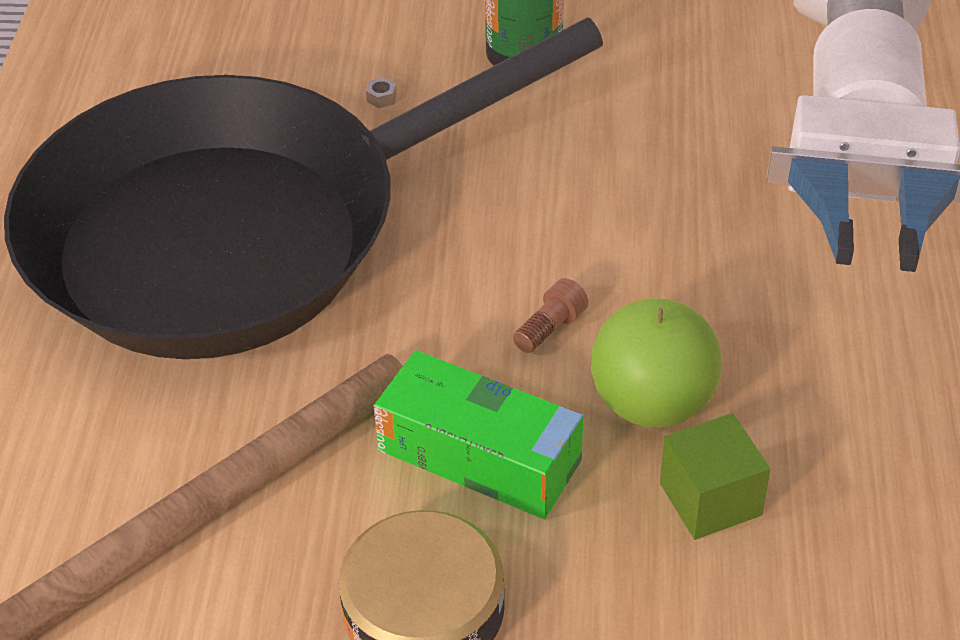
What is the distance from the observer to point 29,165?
1.049 m

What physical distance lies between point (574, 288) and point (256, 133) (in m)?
0.263

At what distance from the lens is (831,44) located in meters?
0.913

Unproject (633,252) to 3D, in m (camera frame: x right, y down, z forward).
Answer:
(0.098, -0.043, 1.046)

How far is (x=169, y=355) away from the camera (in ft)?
3.235

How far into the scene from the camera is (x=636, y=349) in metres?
0.905

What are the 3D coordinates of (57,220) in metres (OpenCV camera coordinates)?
(-0.272, -0.064, 1.058)

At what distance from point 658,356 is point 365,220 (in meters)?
0.236

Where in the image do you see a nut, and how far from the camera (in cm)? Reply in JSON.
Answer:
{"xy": [381, 92], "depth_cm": 116.0}

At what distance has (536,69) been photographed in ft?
3.541

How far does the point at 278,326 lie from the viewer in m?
0.973

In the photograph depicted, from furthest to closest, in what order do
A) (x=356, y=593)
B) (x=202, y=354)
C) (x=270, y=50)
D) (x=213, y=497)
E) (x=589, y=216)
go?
(x=270, y=50) → (x=589, y=216) → (x=202, y=354) → (x=213, y=497) → (x=356, y=593)

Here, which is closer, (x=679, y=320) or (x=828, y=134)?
(x=828, y=134)

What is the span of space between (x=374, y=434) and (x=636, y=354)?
6.34 inches

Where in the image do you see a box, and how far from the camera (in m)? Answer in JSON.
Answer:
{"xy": [479, 433], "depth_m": 0.895}

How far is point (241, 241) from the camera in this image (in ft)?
3.462

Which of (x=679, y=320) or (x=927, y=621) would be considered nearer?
(x=927, y=621)

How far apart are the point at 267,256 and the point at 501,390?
0.212m

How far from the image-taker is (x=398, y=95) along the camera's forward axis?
1.158m
